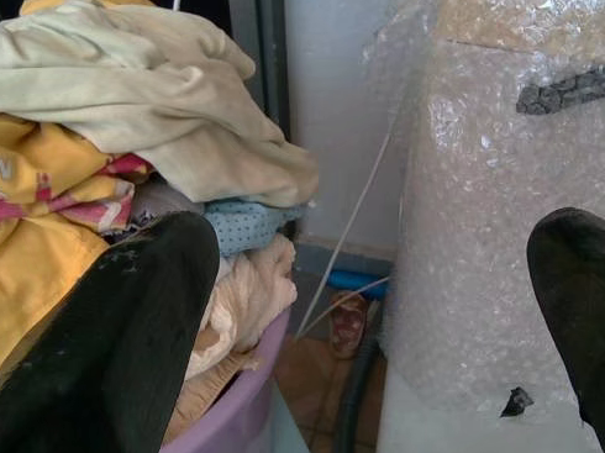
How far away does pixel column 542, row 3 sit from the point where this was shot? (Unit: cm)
It's 24.9 centimeters away.

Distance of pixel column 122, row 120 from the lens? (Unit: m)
It's 0.293 meters away.

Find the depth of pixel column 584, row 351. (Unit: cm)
Looks like 7.9 centimeters.

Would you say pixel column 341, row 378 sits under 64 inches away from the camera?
Yes.

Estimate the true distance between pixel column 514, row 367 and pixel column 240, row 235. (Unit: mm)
Just about 218 millimeters.

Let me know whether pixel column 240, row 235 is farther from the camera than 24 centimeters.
Yes.

